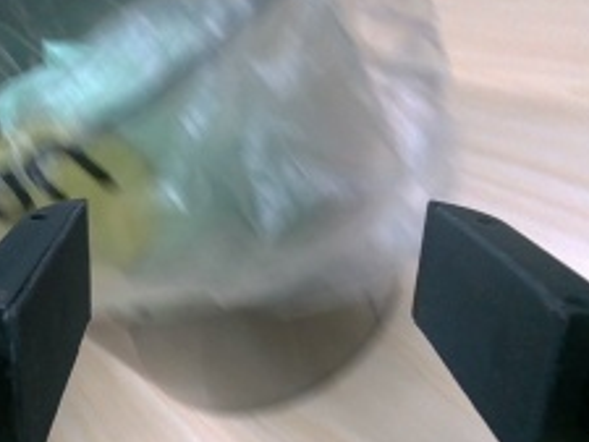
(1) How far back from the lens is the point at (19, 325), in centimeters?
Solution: I'd estimate 7 centimeters.
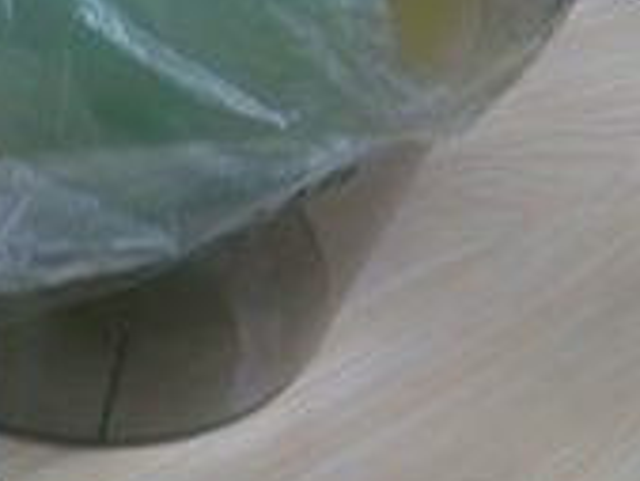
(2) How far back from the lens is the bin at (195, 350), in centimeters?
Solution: I'd estimate 18 centimeters.
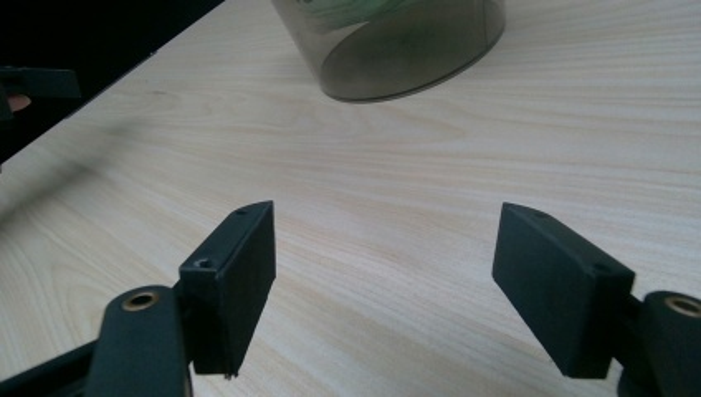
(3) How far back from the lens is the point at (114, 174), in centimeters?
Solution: I'd estimate 31 centimeters.
